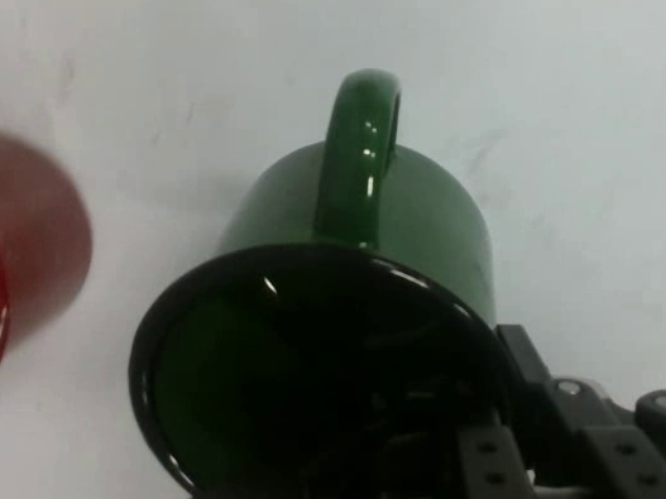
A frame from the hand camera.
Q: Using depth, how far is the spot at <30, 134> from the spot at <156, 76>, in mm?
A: 55 millimetres
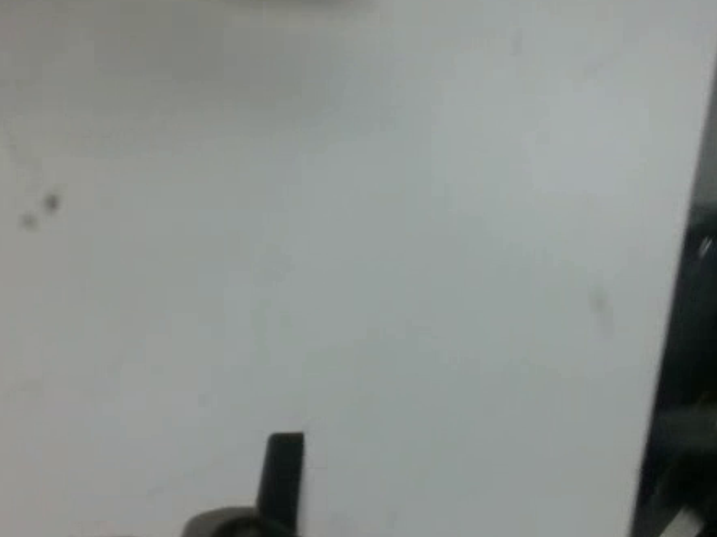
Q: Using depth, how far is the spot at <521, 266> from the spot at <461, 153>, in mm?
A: 59 millimetres
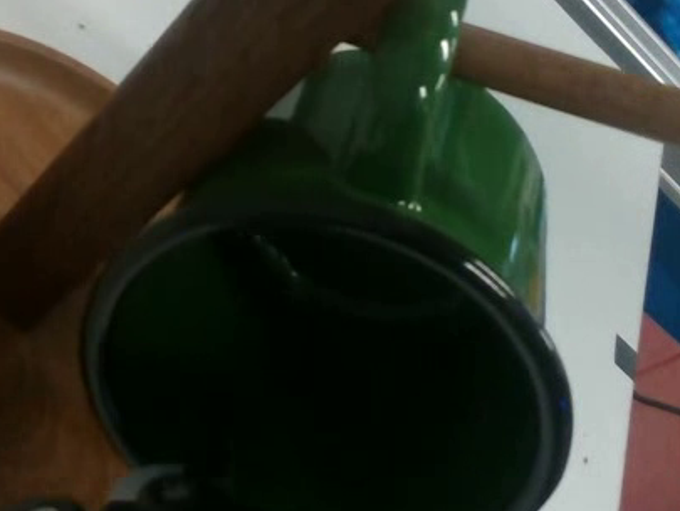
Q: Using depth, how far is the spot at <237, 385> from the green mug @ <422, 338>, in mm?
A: 46 millimetres
